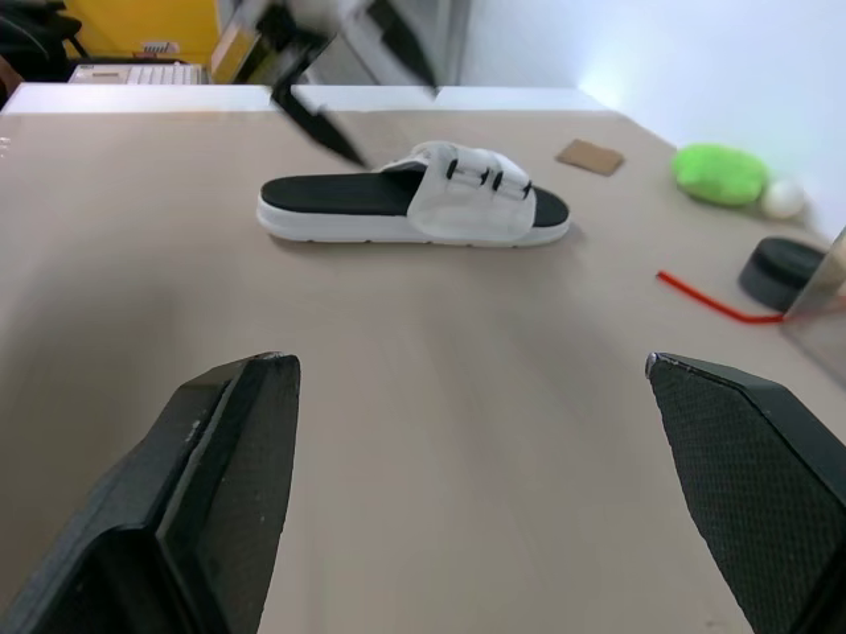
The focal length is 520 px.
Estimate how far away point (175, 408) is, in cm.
6.9
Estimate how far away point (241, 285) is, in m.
0.346
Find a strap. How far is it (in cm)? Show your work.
Pixel: (473, 194)
Opposite edges: (453, 239), (463, 146)
Size in pixels = √((463 − 453)² + (239 − 146)²) = 94 px
Real size ≈ 6.9 cm
Distance = focal length × real size ÷ size in pixels = 520 × 6.9 ÷ 94 = 38.2 cm
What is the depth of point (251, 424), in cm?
7.1
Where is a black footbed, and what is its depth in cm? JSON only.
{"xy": [300, 198], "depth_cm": 38.4}
